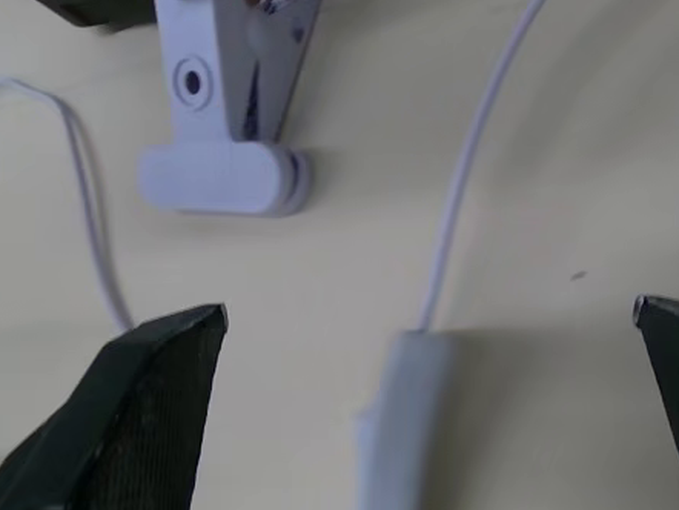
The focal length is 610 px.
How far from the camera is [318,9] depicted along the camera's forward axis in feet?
0.789

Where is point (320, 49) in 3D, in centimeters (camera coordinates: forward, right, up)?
(23.8, -0.7, 8.0)

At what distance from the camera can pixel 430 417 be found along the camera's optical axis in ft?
0.534

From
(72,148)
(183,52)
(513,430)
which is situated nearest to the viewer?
(513,430)

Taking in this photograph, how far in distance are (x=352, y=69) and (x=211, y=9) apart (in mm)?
54

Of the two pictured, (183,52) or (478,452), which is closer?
(478,452)

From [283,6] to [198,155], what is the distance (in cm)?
6.4

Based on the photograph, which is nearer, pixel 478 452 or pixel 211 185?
pixel 478 452

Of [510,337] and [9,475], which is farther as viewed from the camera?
[510,337]

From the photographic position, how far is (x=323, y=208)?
0.707ft

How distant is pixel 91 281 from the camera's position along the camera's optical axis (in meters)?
0.273

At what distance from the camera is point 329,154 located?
22.0 cm

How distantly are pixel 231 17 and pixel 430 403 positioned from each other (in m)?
0.145

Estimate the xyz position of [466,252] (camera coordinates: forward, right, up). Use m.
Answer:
(0.176, 0.037, 0.001)

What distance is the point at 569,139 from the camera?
0.560 feet

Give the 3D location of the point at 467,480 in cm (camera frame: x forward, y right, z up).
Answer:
(15.5, 3.3, -5.9)

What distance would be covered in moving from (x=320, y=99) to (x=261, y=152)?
0.123 ft

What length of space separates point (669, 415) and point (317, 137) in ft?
0.532

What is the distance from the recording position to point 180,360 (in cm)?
8.3

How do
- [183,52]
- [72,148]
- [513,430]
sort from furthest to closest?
[72,148] → [183,52] → [513,430]

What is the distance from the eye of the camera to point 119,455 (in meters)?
0.064

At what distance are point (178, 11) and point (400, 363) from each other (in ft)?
0.467

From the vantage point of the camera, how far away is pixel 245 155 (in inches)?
8.39
